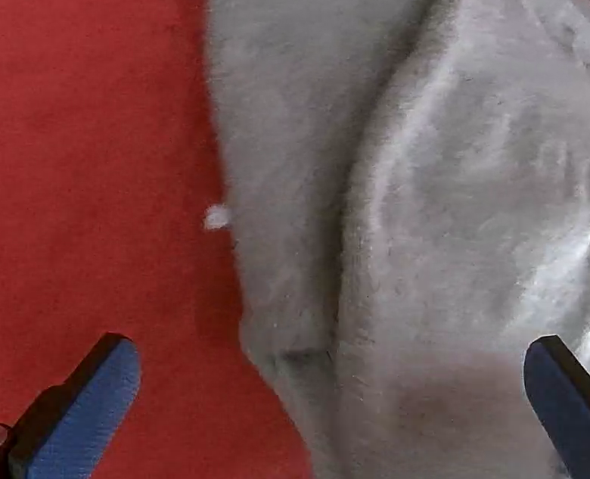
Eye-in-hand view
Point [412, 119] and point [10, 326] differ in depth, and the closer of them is point [10, 326].
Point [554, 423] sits 8.5 cm from the camera.
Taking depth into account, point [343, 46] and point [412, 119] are 3.4 cm apart.
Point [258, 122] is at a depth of 13.8 cm.
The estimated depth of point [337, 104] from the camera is 14.5 cm.
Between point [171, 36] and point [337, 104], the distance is 5.7 cm.
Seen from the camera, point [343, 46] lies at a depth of 14.5 cm.
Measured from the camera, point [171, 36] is 12.8 cm away.
